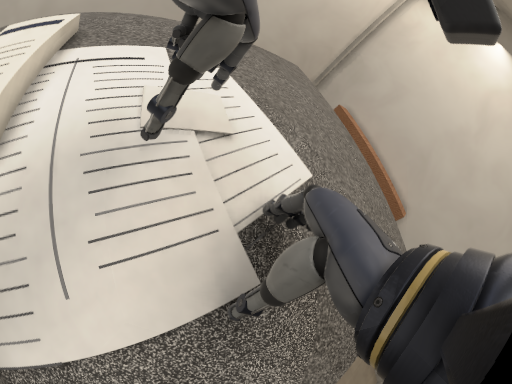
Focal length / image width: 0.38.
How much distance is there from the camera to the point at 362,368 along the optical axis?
1021 millimetres

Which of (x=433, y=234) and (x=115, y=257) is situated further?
(x=433, y=234)

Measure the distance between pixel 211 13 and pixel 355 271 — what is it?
0.493 feet

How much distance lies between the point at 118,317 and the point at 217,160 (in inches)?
8.03

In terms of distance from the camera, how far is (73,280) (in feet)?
0.307

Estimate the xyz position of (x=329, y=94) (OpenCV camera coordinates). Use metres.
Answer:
(0.618, -0.820, 1.402)

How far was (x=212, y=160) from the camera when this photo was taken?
23.4 cm

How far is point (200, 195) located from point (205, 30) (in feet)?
0.507

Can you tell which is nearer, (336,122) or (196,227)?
(196,227)

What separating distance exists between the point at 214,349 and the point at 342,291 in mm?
144

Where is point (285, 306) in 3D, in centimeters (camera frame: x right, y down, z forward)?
(3.4, 13.2, 19.4)

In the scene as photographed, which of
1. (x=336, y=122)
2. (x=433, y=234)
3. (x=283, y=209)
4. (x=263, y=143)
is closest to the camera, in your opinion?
(x=283, y=209)

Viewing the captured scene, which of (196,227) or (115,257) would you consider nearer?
(115,257)

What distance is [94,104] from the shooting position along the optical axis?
0.544ft

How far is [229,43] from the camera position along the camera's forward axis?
0.304ft

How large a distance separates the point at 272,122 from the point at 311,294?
0.309m

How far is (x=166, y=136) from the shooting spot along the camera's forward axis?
0.208 meters

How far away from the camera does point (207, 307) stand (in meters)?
0.147

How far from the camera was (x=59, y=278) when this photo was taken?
86 mm

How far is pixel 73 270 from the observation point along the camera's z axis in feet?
0.319

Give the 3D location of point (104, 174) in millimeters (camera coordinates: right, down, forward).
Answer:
(-148, -17, 148)

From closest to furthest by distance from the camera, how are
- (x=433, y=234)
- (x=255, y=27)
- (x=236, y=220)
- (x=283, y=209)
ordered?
1. (x=255, y=27)
2. (x=283, y=209)
3. (x=236, y=220)
4. (x=433, y=234)

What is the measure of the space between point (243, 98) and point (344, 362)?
0.493 meters
